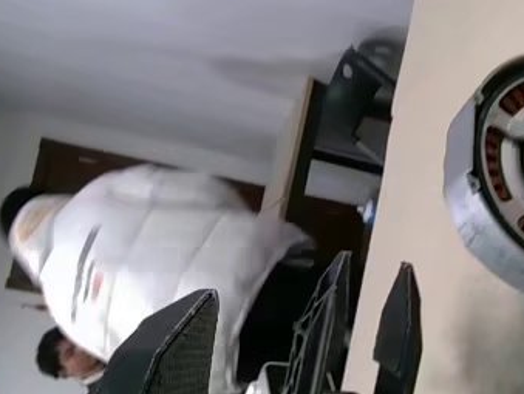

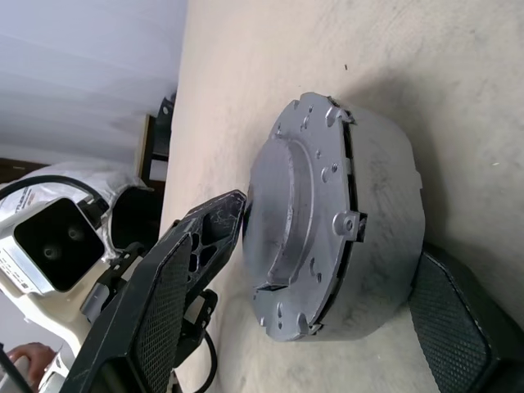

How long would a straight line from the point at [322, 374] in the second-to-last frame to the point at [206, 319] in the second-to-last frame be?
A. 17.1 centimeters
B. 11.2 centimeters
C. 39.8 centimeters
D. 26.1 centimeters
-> A. 17.1 centimeters
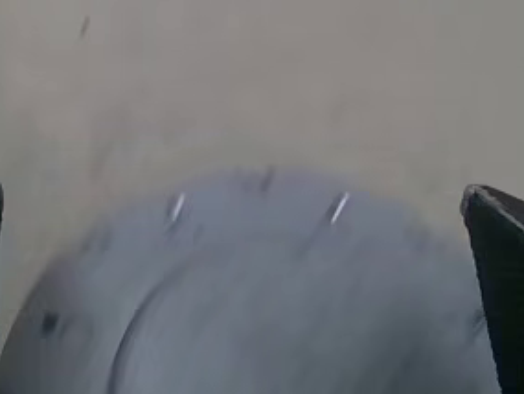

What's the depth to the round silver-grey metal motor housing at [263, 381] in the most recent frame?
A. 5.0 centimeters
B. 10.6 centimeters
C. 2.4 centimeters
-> B. 10.6 centimeters
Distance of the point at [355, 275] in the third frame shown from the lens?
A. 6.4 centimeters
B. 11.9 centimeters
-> B. 11.9 centimeters
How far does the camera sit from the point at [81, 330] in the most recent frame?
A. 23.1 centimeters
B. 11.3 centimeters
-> B. 11.3 centimeters
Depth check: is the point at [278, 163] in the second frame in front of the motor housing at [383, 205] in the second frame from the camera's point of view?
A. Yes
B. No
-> B. No
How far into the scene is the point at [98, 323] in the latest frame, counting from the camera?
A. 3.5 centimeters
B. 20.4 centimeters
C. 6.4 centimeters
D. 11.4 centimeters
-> D. 11.4 centimeters
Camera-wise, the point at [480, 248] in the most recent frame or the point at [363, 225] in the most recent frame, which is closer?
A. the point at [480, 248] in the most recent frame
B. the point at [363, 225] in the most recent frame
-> A. the point at [480, 248] in the most recent frame
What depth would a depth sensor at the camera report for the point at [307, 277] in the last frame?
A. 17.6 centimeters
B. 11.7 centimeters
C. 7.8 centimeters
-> B. 11.7 centimeters
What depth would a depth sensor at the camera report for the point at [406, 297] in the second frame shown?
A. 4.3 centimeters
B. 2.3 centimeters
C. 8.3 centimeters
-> C. 8.3 centimeters
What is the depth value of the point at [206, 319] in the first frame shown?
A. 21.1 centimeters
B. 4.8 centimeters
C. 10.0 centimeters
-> C. 10.0 centimeters
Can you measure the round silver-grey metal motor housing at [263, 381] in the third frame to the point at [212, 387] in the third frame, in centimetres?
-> 0.8 centimeters
